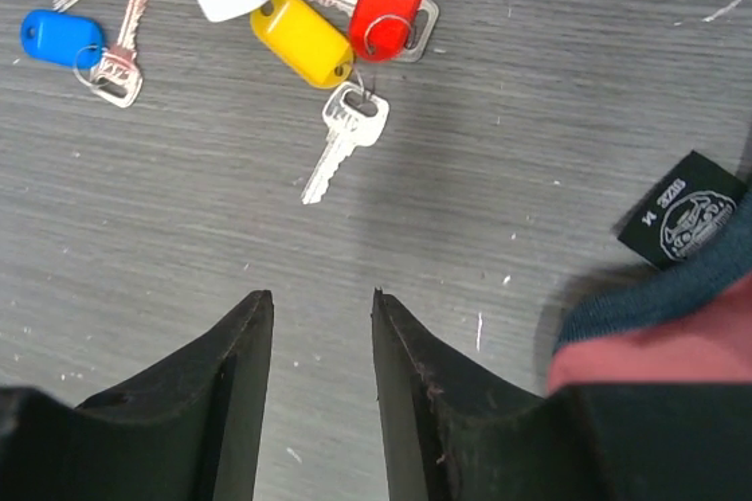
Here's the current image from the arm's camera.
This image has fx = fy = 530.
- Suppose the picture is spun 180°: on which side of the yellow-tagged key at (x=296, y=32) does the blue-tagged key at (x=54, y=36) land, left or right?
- right
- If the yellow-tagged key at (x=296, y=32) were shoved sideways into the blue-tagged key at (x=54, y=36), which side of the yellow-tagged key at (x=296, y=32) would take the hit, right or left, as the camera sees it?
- left
